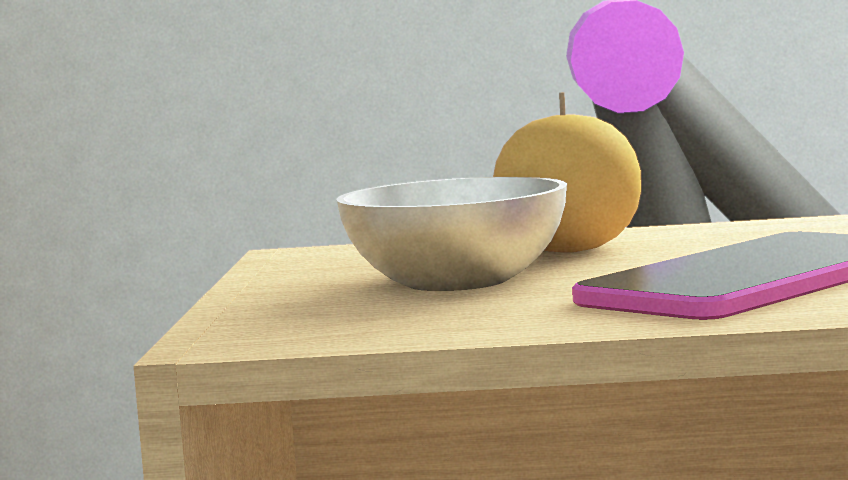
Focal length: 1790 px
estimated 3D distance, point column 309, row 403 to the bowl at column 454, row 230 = 22 centimetres
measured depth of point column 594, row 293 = 66 centimetres
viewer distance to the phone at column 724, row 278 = 66 centimetres
